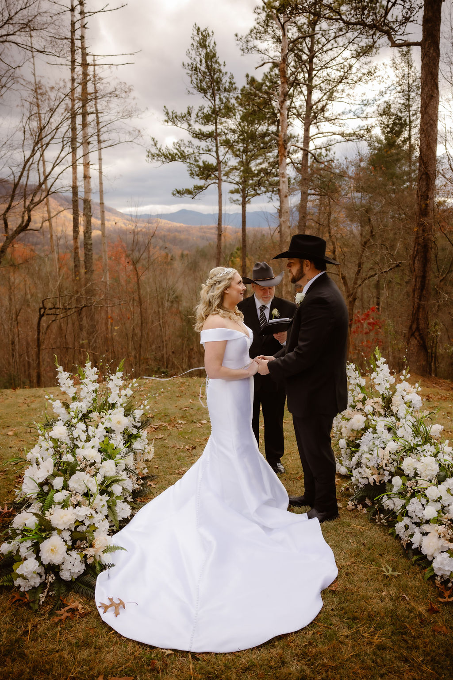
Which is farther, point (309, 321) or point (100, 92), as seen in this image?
point (100, 92)

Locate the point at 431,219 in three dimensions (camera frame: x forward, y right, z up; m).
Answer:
(10.45, 5.15, 3.03)

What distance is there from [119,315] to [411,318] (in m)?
10.5

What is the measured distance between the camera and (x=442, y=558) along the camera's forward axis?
123 inches

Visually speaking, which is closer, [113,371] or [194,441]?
[194,441]

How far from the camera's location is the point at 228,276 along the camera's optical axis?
3.95 meters

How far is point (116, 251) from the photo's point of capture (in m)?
26.2

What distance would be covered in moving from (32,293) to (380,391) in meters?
14.7

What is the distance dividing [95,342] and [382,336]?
11771mm

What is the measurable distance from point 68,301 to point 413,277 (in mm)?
10605

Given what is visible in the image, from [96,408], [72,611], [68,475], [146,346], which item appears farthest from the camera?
[146,346]

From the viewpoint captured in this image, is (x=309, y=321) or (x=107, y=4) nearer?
(x=309, y=321)

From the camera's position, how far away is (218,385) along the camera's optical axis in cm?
399

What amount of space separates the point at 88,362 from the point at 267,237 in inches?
1166

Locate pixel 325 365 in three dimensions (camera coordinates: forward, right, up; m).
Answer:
(3.92, 0.94, -0.24)

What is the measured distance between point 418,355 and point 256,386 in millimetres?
7505

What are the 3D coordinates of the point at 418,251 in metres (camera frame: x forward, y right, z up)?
(10.93, 5.07, 2.32)

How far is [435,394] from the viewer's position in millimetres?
9430

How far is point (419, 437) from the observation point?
4.02m

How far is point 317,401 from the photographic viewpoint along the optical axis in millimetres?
3965

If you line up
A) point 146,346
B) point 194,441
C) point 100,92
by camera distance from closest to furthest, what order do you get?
point 194,441, point 100,92, point 146,346

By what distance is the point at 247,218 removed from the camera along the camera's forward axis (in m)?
24.4

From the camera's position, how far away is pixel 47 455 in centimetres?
367
